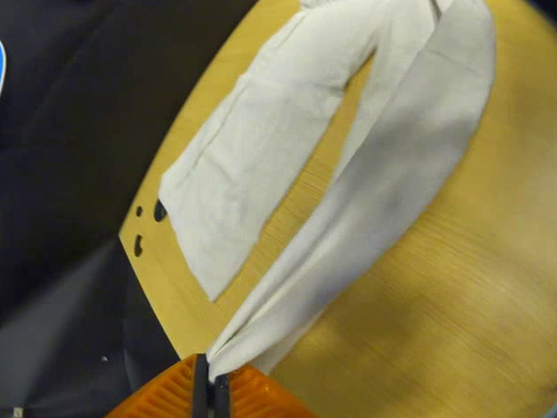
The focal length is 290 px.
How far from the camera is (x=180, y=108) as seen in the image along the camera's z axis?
20.77 inches

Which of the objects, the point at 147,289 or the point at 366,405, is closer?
the point at 366,405

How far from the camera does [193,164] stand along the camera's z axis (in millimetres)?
426

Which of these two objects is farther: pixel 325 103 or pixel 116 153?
pixel 116 153

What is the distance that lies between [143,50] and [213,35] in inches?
6.41

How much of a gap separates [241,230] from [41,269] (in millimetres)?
454

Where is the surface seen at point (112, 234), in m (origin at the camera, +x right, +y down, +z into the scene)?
(-0.371, 0.062, 0.556)

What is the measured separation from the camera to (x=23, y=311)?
1.188 feet

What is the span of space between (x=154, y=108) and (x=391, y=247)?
0.485 metres

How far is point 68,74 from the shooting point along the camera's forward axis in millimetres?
300

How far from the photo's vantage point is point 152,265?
17.41 inches

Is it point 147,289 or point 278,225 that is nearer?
point 278,225

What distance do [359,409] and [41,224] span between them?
571mm

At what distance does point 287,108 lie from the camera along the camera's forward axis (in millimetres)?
340

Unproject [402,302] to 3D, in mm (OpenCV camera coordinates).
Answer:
(100, 77, 196)

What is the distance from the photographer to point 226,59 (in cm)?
48.8

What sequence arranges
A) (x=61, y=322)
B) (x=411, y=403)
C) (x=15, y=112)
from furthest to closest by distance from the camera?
(x=61, y=322)
(x=15, y=112)
(x=411, y=403)

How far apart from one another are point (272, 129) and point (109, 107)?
29.2 centimetres

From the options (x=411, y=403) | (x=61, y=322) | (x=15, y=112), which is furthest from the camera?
(x=61, y=322)

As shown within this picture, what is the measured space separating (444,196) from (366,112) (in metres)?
0.124

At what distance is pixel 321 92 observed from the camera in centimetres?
31.4

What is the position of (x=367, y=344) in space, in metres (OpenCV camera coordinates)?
(0.079, 0.119, 0.198)

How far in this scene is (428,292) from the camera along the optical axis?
0.186m
